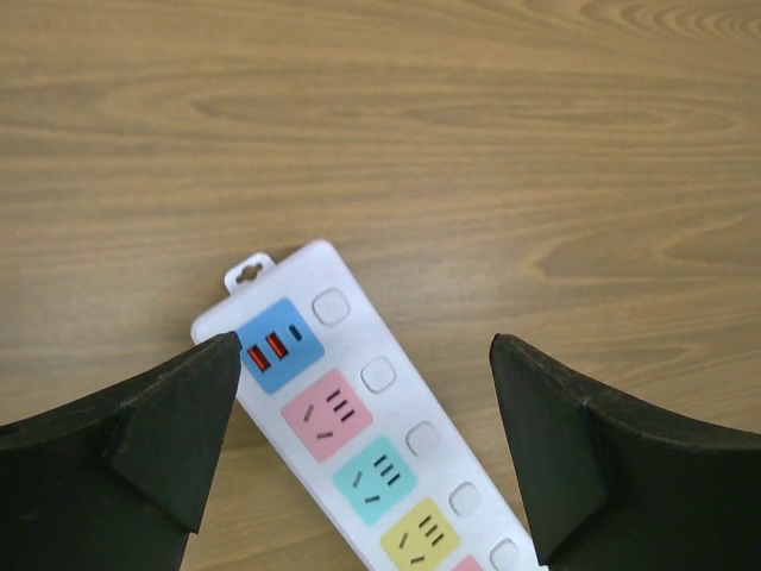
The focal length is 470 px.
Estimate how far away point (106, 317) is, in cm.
22.3
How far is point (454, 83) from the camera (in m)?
0.28
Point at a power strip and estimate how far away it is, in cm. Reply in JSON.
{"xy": [331, 389], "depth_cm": 22.5}
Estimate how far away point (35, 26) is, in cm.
21.8
